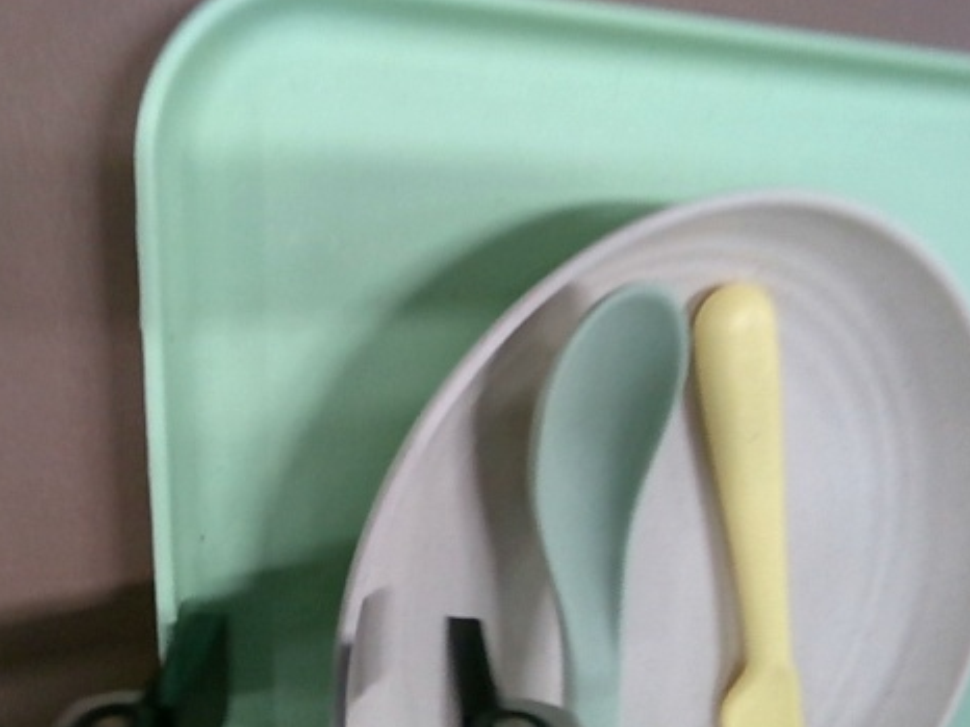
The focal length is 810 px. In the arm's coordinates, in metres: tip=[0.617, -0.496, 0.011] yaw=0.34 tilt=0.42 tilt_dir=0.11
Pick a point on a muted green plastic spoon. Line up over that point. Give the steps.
Muted green plastic spoon: at (617, 378)
Going straight down, the gripper lands at: (334, 691)
Gap right in the image ≈ 0.059 m
Gap up in the image ≈ 0.061 m
Image right, in the arm's axes = (cos(yaw), sin(yaw)) = (cos(0.34), sin(0.34)) = (0.943, 0.333)
Image up, in the arm's axes = (-sin(yaw), cos(yaw)) = (-0.333, 0.943)
Move = gap right · image right + gap up · image up = 0.059 · (0.943, 0.333) + 0.061 · (-0.333, 0.943) = (0.035, 0.077) m
Target = tip + move = (0.617, -0.496) + (0.035, 0.077) = (0.652, -0.419) m
Distance to move = √(0.035² + 0.077²) = 0.085 m
Already lined up (within 0.02 m)? 0.085 ≥ 0.02, so no
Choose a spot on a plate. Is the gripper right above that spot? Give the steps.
Plate: at (889, 392)
Going straight down, the gripper lands at: (334, 691)
Gap right in the image ≈ 0.166 m
Gap up in the image ≈ 0.045 m
Image right, in the arm's axes = (cos(yaw), sin(yaw)) = (cos(0.34), sin(0.34)) = (0.943, 0.333)
Image up, in the arm's axes = (-sin(yaw), cos(yaw)) = (-0.333, 0.943)
Move = gap right · image right + gap up · image up = 0.166 · (0.943, 0.333) + 0.045 · (-0.333, 0.943) = (0.142, 0.098) m
Target = tip + move = (0.617, -0.496) + (0.142, 0.098) = (0.759, -0.398) m
Distance to move = √(0.142² + 0.098²) = 0.173 m
Lined up (within 0.02 m)? 0.173 ≥ 0.02, so no
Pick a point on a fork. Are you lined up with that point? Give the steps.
Fork: at (737, 365)
Going straight down, the gripper lands at: (334, 691)
Gap right in the image ≈ 0.102 m
Gap up in the image ≈ 0.060 m
Image right, in the arm's axes = (cos(yaw), sin(yaw)) = (cos(0.34), sin(0.34)) = (0.943, 0.333)
Image up, in the arm's axes = (-sin(yaw), cos(yaw)) = (-0.333, 0.943)
Move = gap right · image right + gap up · image up = 0.102 · (0.943, 0.333) + 0.060 · (-0.333, 0.943) = (0.076, 0.091) m
Target = tip + move = (0.617, -0.496) + (0.076, 0.091) = (0.693, -0.405) m
Distance to move = √(0.076² + 0.091²) = 0.119 m
Lined up (within 0.02 m)? 0.119 ≥ 0.02, so no
